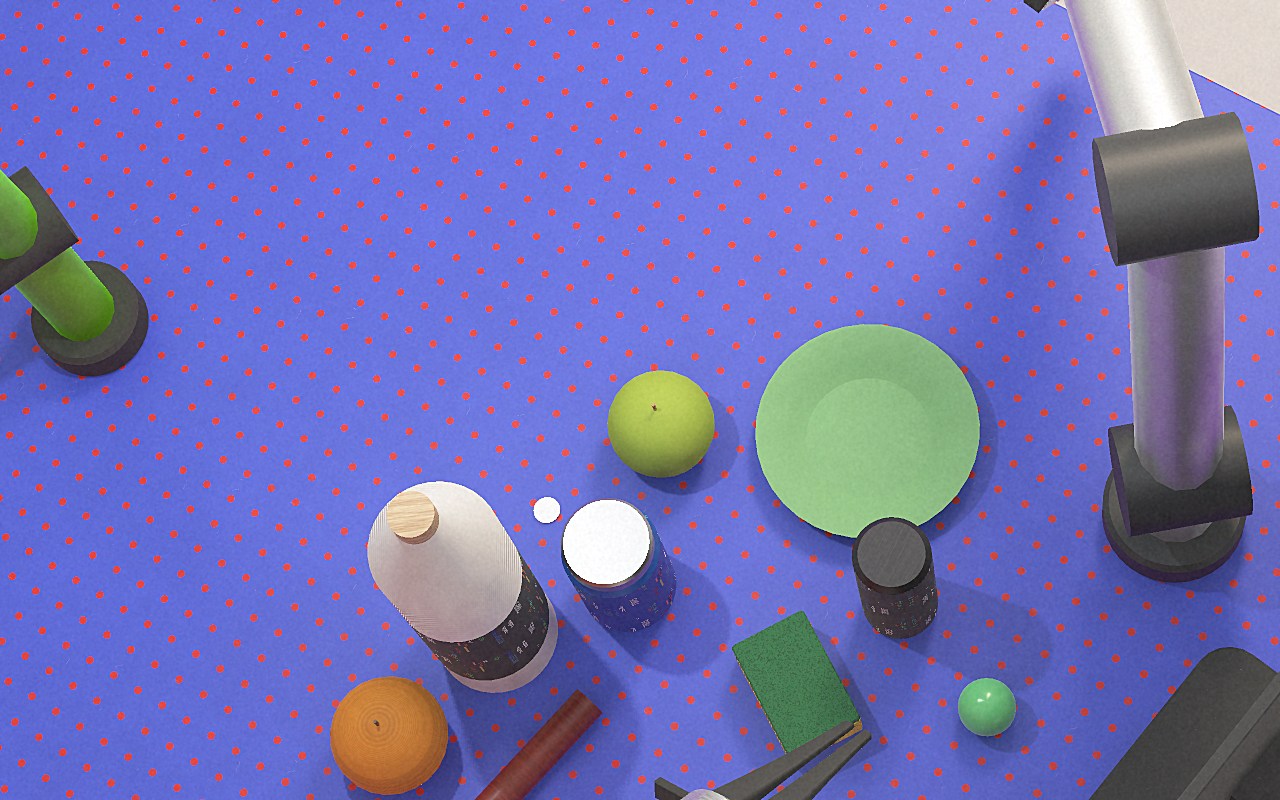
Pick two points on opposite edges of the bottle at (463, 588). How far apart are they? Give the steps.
True size ≈ 8.5 cm
Endpoints: (414, 629), (514, 546)
Apparent size = √((514 - 414)² + (629 - 546)²) = 130 px
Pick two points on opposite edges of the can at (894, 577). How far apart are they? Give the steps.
True size ≈ 5.1 cm
Endpoints: (857, 585), (933, 570)
Apparent size = √((933 - 857)² + (585 - 570)²) = 77 px
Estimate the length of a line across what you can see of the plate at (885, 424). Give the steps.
True size ≈ 15.8 cm
Endpoints: (757, 450), (976, 407)
Apparent size = √((976 - 757)² + (450 - 407)²) = 223 px
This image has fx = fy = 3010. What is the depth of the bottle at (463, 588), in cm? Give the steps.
Depth = focal length × true size / apparent size = 3010 × 8.5 / 130 = 196.8 cm
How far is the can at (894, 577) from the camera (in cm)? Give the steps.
Depth = focal length × true size / apparent size = 3010 × 5.1 / 77 = 199.4 cm
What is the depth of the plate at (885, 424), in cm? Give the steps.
Depth = focal length × true size / apparent size = 3010 × 15.8 / 223 = 213.3 cm
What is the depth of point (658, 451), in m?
2.108
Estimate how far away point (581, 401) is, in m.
2.191
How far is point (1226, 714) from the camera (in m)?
2.051
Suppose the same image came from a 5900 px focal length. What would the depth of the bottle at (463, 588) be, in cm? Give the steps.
Depth = focal length × true size / apparent size = 5900 × 8.5 / 130 = 385.8 cm
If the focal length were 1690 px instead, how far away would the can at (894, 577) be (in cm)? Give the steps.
Depth = focal length × true size / apparent size = 1690 × 5.1 / 77 = 111.9 cm
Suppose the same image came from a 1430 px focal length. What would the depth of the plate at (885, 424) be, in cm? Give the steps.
Depth = focal length × true size / apparent size = 1430 × 15.8 / 223 = 101.3 cm
